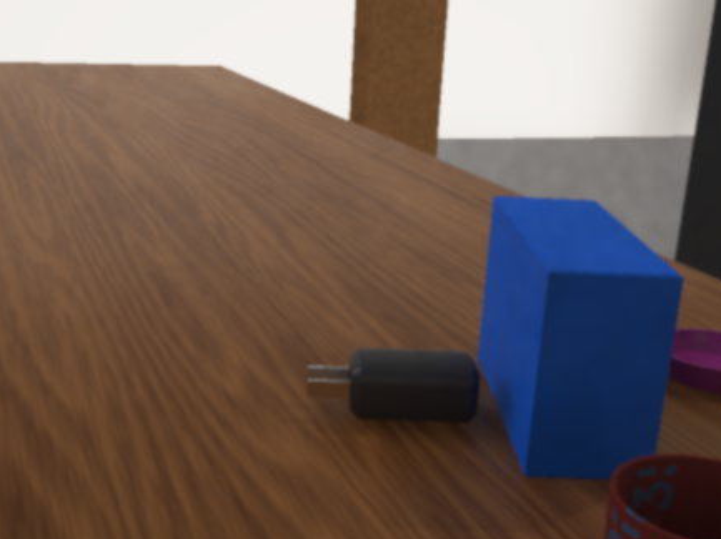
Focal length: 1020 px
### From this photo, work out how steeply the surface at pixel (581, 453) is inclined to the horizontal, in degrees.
about 90 degrees

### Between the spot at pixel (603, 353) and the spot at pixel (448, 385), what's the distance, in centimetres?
about 6.3 centimetres

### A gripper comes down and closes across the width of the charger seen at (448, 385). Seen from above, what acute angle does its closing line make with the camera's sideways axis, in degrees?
about 87 degrees

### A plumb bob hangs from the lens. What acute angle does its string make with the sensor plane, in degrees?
about 17 degrees

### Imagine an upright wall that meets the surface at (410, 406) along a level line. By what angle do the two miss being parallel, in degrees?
about 3 degrees

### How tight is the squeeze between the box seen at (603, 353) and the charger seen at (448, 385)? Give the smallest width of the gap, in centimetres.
about 1.0 centimetres

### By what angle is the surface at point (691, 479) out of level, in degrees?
about 89 degrees

